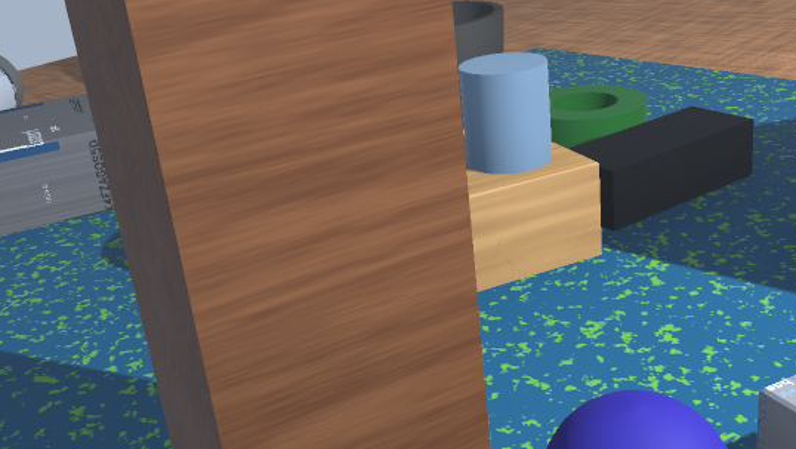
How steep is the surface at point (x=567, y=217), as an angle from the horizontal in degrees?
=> 90
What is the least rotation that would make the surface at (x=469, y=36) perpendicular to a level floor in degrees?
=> 2
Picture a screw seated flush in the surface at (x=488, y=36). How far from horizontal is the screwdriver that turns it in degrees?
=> 3
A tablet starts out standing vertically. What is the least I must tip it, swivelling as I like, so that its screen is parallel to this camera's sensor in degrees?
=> 22
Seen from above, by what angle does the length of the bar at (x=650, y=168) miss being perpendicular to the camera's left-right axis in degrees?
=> 59
